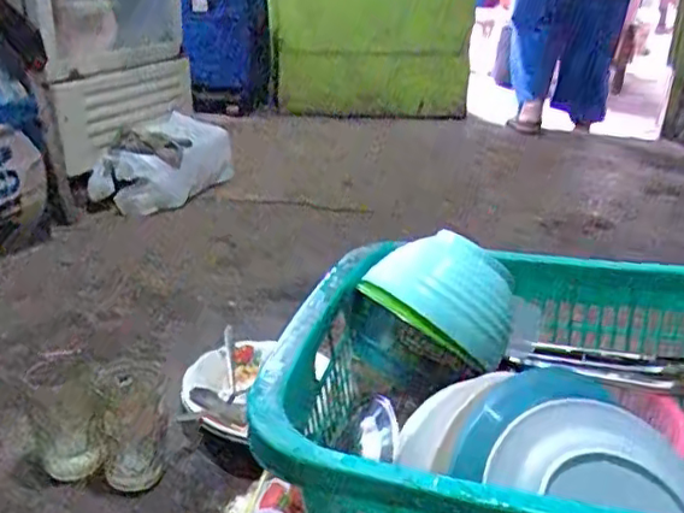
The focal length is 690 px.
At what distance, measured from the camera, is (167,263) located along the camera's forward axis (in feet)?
4.62

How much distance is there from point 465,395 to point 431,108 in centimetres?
141.5

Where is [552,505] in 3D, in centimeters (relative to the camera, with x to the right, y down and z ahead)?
(12.7, 15.0, 42.0)

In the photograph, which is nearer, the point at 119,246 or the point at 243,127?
the point at 119,246

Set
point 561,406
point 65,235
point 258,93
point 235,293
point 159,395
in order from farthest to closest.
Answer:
point 258,93 > point 65,235 > point 235,293 > point 159,395 > point 561,406

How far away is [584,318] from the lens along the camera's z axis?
0.77 meters

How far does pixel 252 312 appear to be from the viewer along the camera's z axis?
1190mm

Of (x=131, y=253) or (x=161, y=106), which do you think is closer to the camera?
(x=131, y=253)

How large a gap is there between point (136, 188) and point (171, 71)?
0.38 metres

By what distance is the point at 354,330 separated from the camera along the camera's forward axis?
66.5cm

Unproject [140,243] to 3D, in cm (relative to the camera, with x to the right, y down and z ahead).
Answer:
(-42.2, -2.6, 145.1)

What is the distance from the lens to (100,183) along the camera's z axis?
1496 millimetres

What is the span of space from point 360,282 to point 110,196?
0.98 meters

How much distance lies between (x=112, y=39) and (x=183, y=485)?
1337mm

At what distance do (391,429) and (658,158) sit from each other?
1.75m

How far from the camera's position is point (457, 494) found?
0.43 meters

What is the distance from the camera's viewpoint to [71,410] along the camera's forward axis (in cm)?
74.9

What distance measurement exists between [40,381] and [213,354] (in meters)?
0.21

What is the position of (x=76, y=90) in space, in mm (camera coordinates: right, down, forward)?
(-579, -361, 1516)

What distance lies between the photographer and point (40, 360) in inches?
30.50

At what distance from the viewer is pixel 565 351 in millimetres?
791

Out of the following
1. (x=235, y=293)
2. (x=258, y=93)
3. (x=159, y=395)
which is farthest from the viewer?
(x=258, y=93)

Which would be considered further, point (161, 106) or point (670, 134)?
point (670, 134)
